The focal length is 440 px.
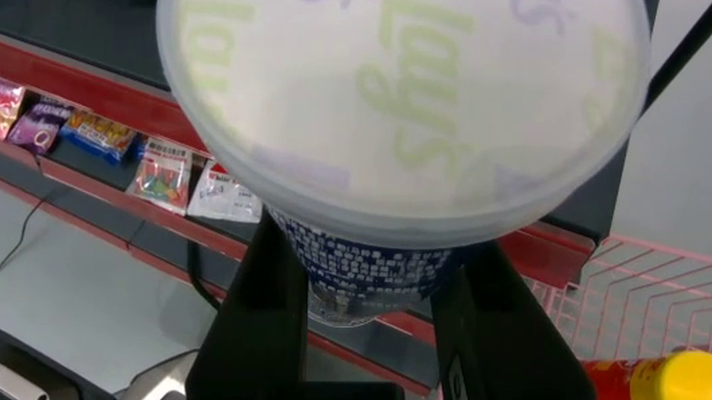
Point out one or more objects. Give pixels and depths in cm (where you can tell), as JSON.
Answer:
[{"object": "yellow-lidded can", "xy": [693, 393], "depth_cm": 32.3}, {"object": "pink cart", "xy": [652, 313]}]

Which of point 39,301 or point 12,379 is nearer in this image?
point 12,379

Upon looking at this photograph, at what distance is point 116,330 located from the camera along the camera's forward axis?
117.4cm

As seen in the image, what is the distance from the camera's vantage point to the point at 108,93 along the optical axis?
347 mm

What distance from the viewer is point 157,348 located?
1.15 metres

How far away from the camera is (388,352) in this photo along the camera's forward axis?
3.359 ft

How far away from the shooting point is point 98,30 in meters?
0.36

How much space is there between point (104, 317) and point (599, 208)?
4.263 feet

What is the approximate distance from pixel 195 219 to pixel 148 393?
0.44m

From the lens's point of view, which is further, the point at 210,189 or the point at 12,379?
the point at 210,189

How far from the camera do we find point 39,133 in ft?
2.73

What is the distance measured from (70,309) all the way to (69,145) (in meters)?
0.62

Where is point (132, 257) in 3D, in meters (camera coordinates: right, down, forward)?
(-0.655, 0.168, 1.238)

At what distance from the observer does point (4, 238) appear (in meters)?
1.29

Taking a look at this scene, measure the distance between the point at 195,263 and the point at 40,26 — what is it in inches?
34.08

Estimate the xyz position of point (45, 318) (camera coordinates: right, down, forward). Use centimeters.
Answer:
(-89.5, 34.3, 120.1)

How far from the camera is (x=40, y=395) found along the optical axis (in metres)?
0.36
